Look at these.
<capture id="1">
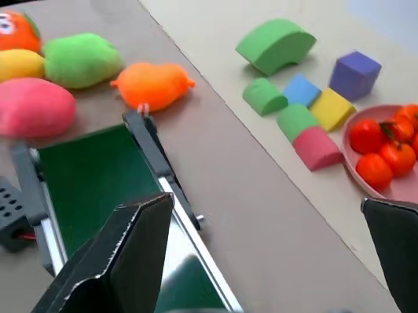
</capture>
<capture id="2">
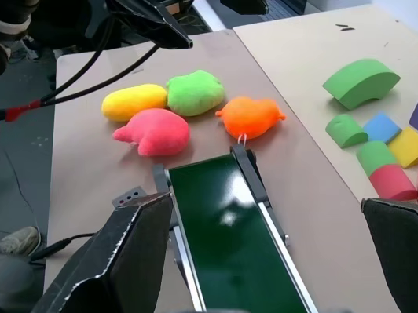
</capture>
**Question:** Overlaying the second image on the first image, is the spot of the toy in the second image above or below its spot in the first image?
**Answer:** below

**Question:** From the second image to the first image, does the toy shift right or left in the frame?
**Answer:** right

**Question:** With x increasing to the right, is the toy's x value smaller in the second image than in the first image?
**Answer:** yes

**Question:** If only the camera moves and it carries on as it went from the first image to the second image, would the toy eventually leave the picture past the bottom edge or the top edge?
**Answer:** the bottom edge

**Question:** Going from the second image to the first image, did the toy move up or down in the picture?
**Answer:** up

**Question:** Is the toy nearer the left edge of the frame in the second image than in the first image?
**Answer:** yes

